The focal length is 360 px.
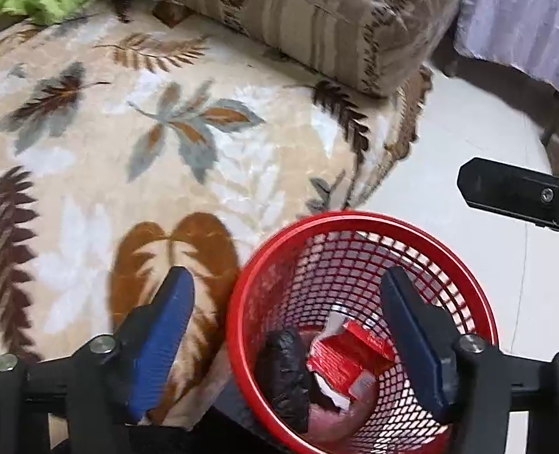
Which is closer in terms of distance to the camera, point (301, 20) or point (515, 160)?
point (301, 20)

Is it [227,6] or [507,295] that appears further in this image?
[507,295]

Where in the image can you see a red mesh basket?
(463, 286)

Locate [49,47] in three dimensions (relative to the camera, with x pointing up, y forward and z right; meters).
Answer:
(0.261, 0.411, -0.359)

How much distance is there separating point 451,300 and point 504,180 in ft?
0.61

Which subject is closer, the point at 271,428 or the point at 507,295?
the point at 271,428

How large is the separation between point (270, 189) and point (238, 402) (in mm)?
208

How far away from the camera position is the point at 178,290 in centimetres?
11.2

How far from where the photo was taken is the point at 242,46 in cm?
48.3

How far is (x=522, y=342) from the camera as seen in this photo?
0.69 metres

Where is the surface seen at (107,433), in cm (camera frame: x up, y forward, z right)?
(-4.1, 5.4, -3.3)

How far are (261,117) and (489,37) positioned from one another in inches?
63.26

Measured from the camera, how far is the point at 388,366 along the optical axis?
35.0 cm

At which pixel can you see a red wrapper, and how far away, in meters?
(342, 358), 0.370 meters

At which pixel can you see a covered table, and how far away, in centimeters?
(544, 25), 112.3 centimeters

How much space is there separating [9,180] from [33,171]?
2.6cm

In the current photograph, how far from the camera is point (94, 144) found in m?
0.30

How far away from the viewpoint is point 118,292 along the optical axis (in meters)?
0.22

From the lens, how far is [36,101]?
1.089ft

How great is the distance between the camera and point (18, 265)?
212mm
